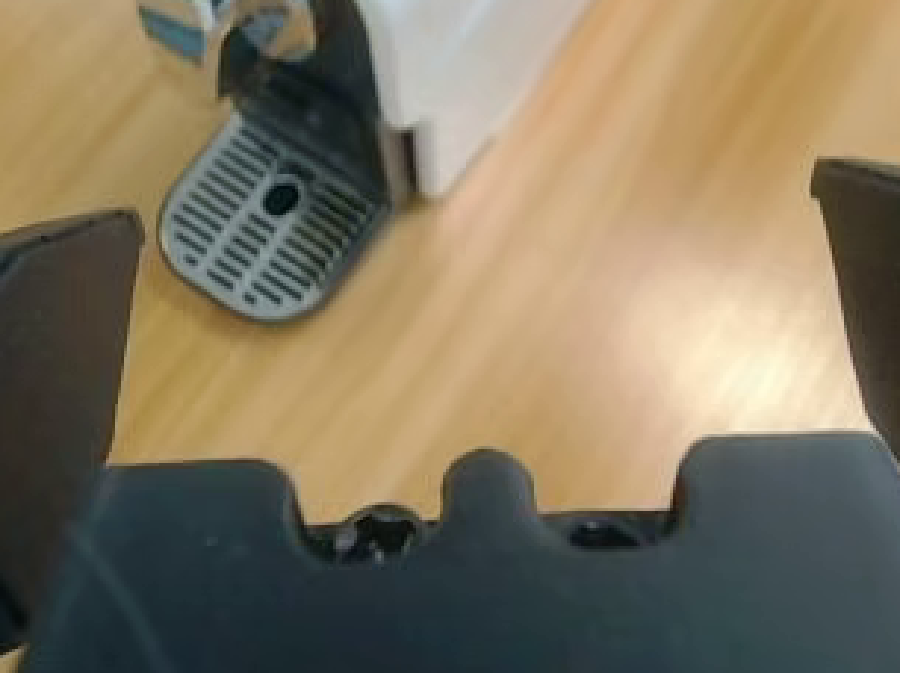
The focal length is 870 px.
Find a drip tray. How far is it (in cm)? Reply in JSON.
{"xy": [267, 228], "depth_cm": 37.0}
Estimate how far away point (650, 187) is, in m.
0.407
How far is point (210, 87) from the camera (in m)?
0.254
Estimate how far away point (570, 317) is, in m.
0.389
